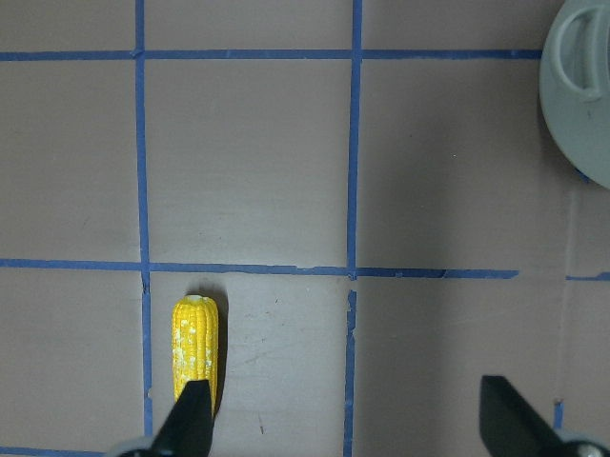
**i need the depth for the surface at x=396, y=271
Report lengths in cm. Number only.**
50.0

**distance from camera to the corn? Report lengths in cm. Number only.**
47.0

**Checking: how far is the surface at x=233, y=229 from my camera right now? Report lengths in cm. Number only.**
50.4

